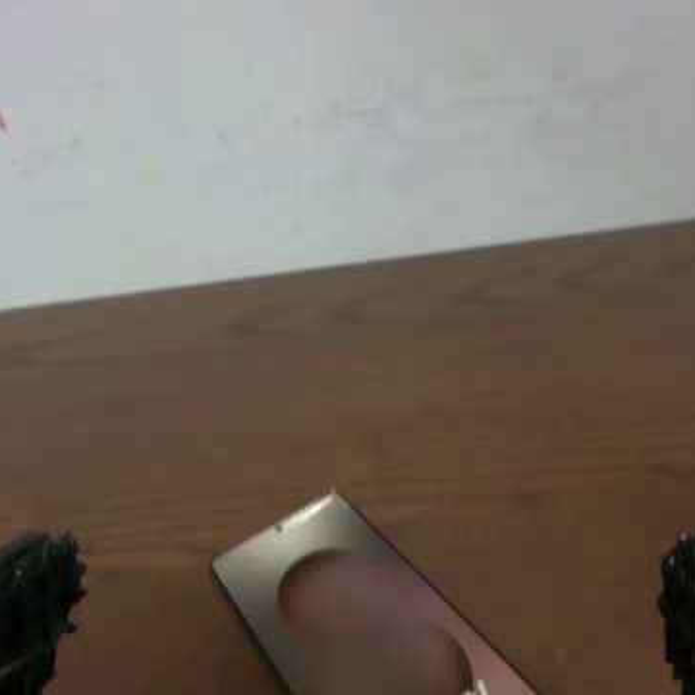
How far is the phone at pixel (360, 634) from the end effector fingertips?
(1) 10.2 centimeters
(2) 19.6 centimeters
2

